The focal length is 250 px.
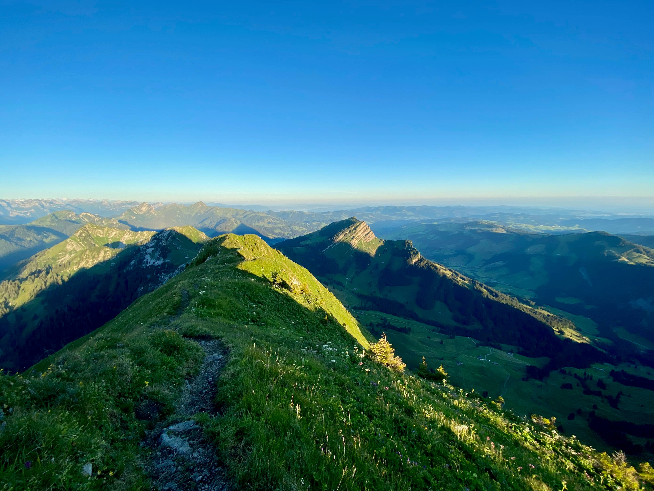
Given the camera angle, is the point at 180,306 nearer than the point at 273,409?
No

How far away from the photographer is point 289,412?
684cm

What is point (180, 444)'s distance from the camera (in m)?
6.19

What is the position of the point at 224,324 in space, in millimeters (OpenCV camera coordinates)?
(-8556, 6546, 20734)

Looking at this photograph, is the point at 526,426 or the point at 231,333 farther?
the point at 231,333

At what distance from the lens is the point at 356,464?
225 inches

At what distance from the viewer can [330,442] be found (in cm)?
614

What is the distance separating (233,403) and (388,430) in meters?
4.76

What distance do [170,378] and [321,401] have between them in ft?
20.2

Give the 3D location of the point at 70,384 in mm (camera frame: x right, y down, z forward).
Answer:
(-6741, 3633, 6551)

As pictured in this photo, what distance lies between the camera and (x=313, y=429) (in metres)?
6.42

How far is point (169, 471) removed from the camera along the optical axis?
17.8 ft

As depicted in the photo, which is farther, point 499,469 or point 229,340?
point 229,340

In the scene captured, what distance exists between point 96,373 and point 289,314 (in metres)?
27.3

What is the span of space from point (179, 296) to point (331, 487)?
29.5 m

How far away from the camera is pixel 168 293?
35531 mm

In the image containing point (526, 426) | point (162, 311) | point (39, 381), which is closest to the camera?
point (39, 381)

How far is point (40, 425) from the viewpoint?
4.73 meters

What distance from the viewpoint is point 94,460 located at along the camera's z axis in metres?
4.76

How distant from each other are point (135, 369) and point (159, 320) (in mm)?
17207

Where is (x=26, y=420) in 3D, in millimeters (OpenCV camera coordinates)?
(-5725, 3333, 4762)

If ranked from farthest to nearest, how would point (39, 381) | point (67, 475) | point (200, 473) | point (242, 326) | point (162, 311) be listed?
point (162, 311) > point (242, 326) > point (39, 381) > point (200, 473) > point (67, 475)

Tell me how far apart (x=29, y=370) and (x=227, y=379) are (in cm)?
793
